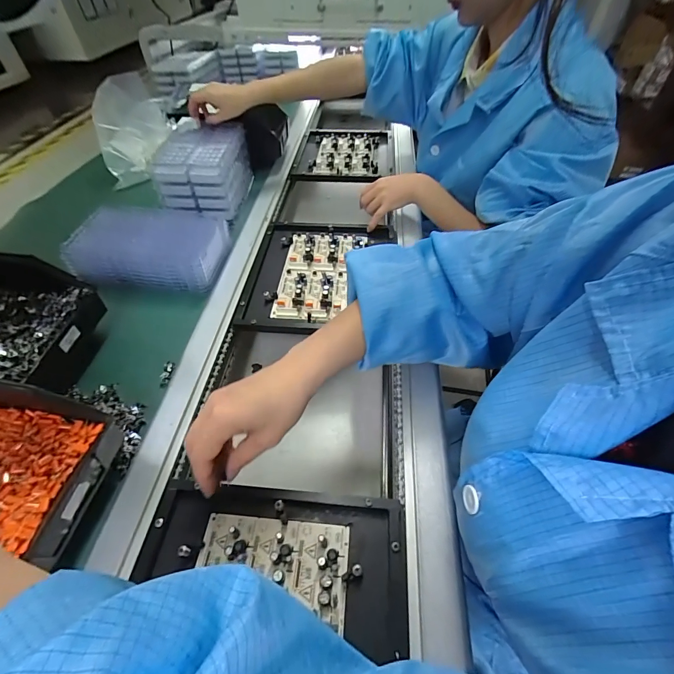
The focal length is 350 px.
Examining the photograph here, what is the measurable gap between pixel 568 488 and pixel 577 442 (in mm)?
34

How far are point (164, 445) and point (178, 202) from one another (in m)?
0.437

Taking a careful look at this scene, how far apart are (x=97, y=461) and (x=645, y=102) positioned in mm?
1925

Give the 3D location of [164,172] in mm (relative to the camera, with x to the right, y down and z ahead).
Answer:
(-286, -273, 573)

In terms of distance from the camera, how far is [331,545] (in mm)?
320

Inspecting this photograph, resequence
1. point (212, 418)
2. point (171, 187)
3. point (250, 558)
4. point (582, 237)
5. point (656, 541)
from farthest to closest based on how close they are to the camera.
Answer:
1. point (171, 187)
2. point (250, 558)
3. point (212, 418)
4. point (582, 237)
5. point (656, 541)

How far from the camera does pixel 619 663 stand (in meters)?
0.160

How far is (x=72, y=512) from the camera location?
0.297m

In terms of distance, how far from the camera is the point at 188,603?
0.158 meters

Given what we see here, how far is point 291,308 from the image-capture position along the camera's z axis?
49.9cm

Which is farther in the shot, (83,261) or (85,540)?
(83,261)

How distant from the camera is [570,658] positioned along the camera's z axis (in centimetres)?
17.8

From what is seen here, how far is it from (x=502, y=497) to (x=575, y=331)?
0.123 meters

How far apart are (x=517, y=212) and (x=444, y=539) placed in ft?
1.423

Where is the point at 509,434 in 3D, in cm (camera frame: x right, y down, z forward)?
(12.5, 7.0, 25.1)

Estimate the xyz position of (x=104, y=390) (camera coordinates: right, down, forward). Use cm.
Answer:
(-27.9, 6.4, 41.4)

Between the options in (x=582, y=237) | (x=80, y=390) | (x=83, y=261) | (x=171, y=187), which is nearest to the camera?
(x=582, y=237)

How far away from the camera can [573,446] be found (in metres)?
0.201

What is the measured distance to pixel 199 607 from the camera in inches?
6.36

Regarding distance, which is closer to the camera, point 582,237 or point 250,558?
point 582,237

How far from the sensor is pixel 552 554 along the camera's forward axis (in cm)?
19.9

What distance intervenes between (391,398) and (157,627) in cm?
35.5

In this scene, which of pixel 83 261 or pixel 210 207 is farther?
pixel 210 207
